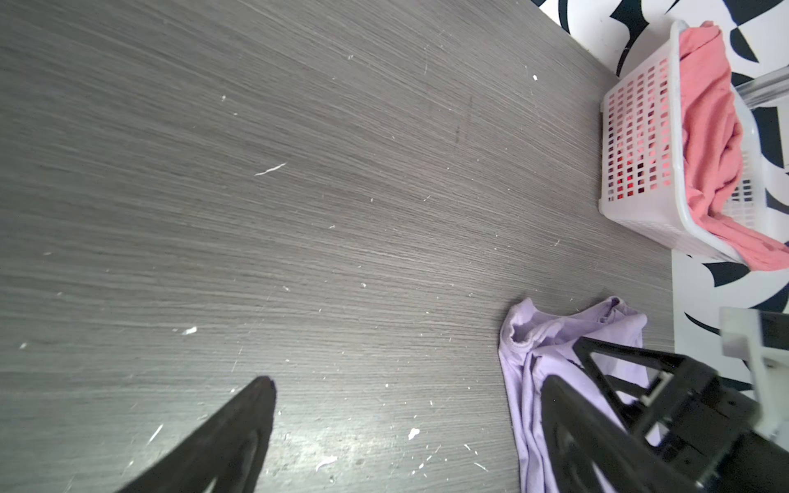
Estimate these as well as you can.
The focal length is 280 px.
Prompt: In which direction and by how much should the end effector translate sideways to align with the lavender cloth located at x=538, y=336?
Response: 15 centimeters right, roughly.

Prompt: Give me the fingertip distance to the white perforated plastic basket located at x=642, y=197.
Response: 41 centimeters away.

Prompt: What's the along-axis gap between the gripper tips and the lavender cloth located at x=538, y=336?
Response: About 16 centimeters.

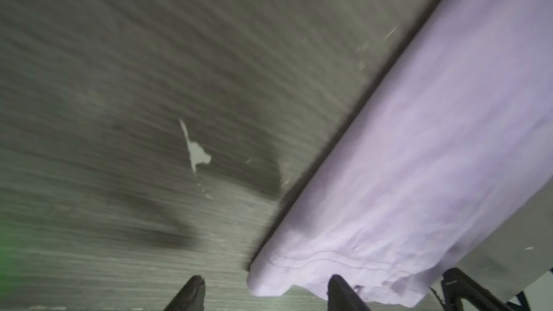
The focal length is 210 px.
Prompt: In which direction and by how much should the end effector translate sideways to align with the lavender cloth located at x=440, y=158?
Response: 10 centimeters right, roughly.

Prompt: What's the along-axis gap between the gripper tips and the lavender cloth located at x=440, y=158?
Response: About 5 centimeters.

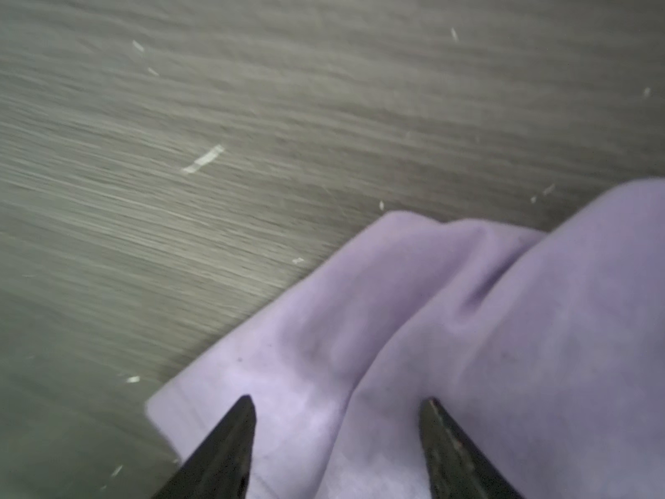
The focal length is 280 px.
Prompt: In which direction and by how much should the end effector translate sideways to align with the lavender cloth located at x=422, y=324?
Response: 3 centimeters right, roughly.

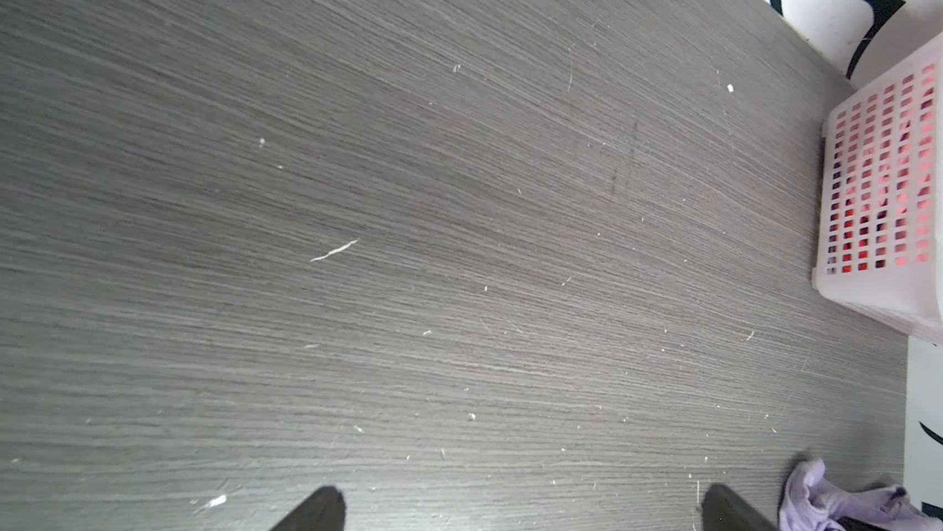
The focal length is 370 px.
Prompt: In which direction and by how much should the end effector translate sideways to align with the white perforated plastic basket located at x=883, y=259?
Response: 32 centimeters right, roughly.

